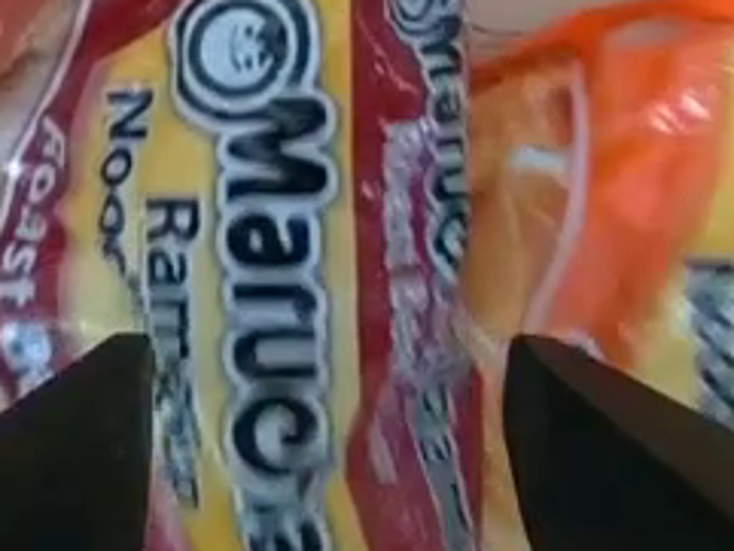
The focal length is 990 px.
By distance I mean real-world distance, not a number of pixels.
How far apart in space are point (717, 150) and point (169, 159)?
2.98 inches

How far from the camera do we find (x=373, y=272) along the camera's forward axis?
120mm

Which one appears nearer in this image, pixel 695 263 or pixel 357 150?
pixel 357 150

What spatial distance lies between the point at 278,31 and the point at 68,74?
0.03 meters

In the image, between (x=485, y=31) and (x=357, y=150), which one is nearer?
(x=357, y=150)

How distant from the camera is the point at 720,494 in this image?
0.238ft

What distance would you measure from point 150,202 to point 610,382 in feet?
0.20

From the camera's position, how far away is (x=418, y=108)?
121 mm

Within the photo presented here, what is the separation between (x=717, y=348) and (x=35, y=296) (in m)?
0.10

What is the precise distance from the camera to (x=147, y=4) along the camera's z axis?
5.06 inches

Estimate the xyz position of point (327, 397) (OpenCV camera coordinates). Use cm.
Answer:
(-0.5, 1.4, 11.9)

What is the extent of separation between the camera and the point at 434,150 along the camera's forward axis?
0.403ft

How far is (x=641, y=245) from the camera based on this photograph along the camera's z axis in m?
0.14

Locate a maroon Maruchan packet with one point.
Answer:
(275,235)

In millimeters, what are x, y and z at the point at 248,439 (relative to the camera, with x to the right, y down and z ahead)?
(-15, 20, 120)

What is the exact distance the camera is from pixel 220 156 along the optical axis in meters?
0.12

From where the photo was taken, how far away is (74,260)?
0.13 m

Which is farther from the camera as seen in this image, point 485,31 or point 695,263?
point 485,31
